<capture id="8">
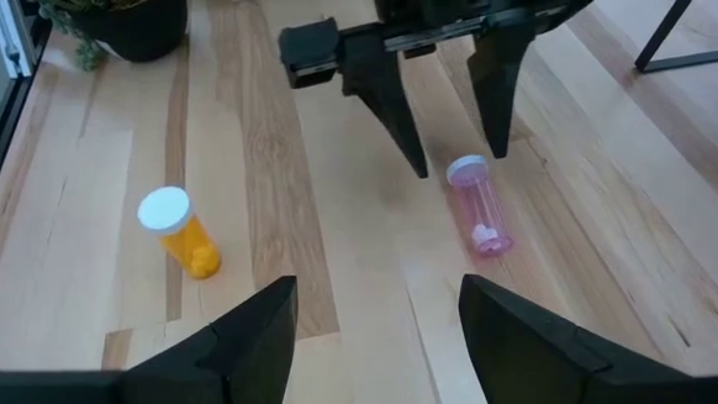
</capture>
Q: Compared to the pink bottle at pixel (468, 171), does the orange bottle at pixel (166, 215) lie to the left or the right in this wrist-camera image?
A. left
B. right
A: A. left
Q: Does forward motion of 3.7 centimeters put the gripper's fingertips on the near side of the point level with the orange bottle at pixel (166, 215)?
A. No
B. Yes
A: B. Yes
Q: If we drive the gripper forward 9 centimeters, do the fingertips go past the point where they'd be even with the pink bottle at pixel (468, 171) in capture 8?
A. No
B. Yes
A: A. No
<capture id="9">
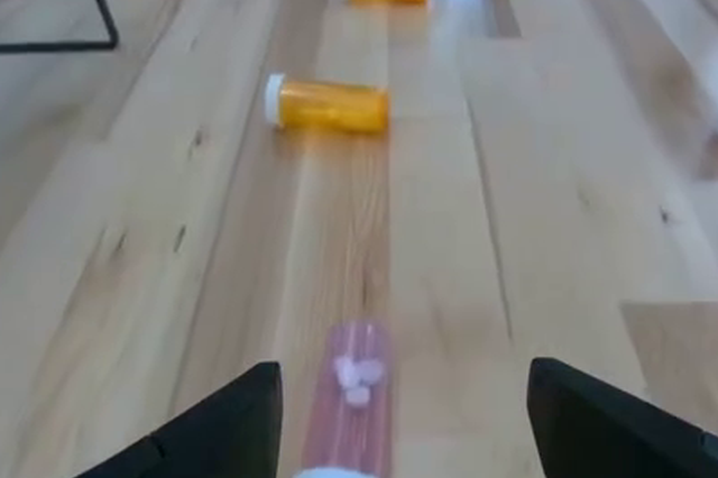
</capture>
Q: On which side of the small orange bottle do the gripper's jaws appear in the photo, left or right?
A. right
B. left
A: A. right
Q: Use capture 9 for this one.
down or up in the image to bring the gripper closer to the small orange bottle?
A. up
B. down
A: A. up
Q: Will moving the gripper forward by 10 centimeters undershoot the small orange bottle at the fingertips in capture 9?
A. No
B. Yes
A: B. Yes
